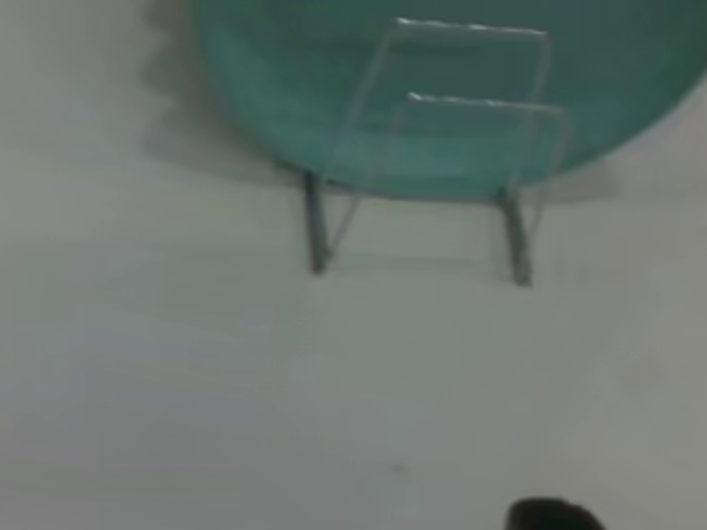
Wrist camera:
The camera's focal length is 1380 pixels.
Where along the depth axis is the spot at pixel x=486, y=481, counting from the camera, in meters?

0.515 m

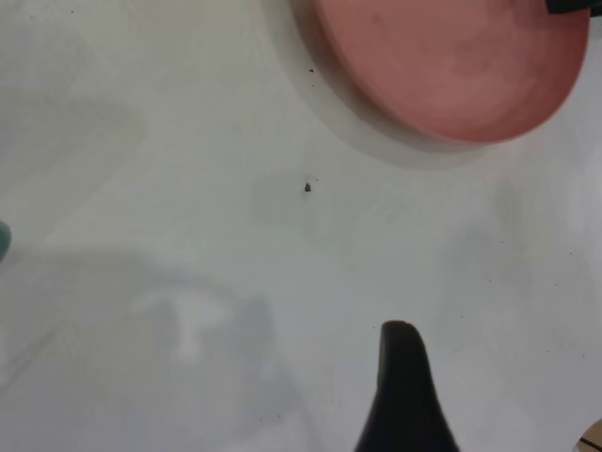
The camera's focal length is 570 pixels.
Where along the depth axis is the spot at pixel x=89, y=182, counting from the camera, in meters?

0.269 m

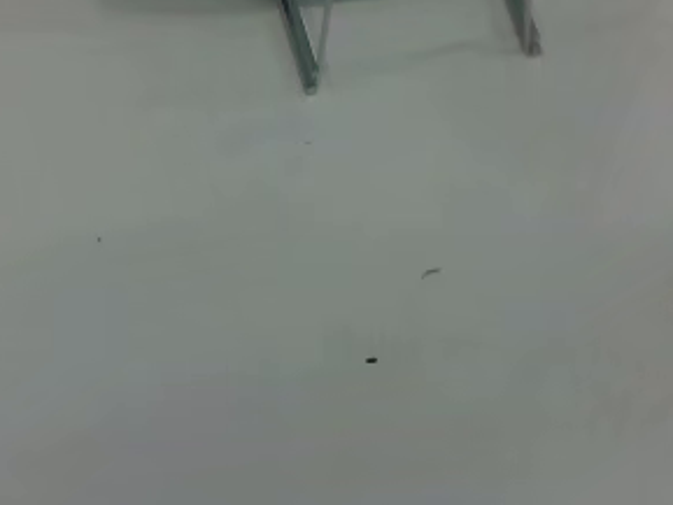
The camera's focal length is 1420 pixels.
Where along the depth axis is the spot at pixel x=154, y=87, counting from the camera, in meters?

0.531 m

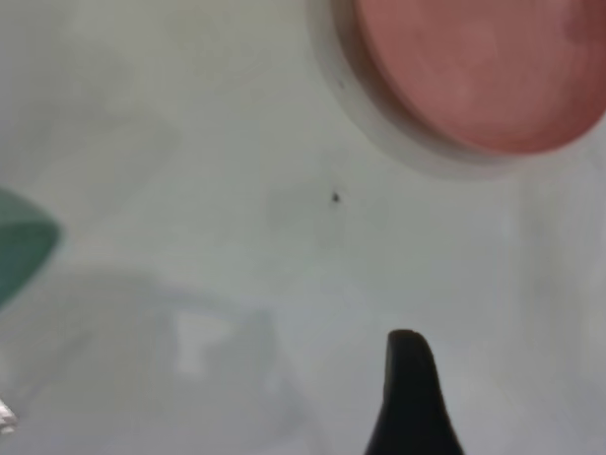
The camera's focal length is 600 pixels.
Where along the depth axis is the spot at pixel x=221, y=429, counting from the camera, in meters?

0.294 m

